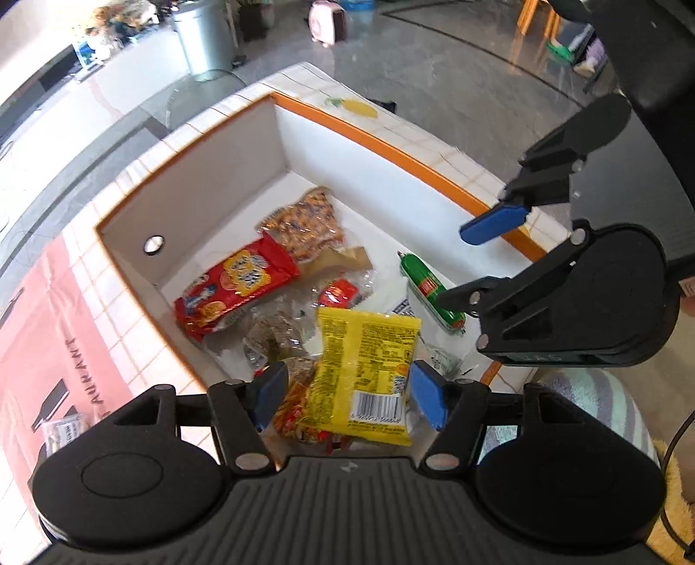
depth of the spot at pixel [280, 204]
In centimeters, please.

I'd estimate 32.8 centimeters.

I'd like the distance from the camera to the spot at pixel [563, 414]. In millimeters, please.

Around 71 millimeters.

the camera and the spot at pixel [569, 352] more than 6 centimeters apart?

yes

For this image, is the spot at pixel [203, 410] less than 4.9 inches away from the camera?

yes

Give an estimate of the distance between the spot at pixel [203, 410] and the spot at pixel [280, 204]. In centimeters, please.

Approximately 27.4 centimeters.

